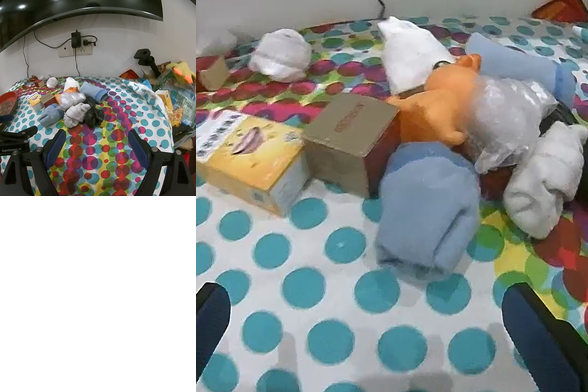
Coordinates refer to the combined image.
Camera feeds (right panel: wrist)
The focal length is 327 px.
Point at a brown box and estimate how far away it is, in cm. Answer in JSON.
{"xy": [352, 137], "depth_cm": 18.1}
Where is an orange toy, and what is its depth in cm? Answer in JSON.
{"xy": [437, 107], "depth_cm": 18.8}
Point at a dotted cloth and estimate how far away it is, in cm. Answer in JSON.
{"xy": [315, 341], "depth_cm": 15.6}
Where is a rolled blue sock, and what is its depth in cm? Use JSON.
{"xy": [429, 214], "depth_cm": 14.5}
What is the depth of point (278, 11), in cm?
34.2
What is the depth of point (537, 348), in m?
0.078
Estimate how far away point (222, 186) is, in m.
0.217
